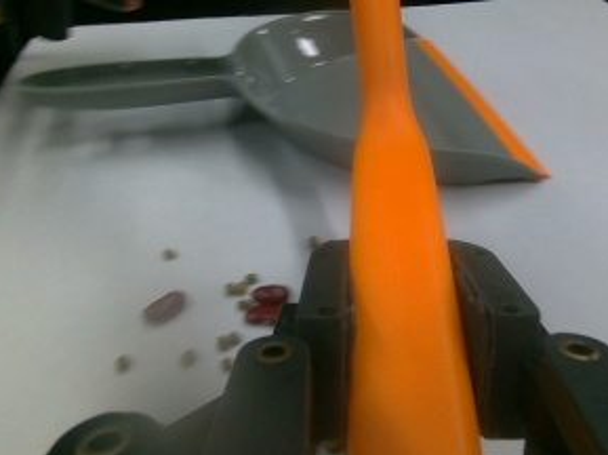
Check the length of the handle at (127, 85).
10.1 cm
Compute the norm of the vector from the handle at (127, 85) to the orange brush at (415, 451).
23.1 cm
How far back from the lens is the orange brush?
6.8 cm
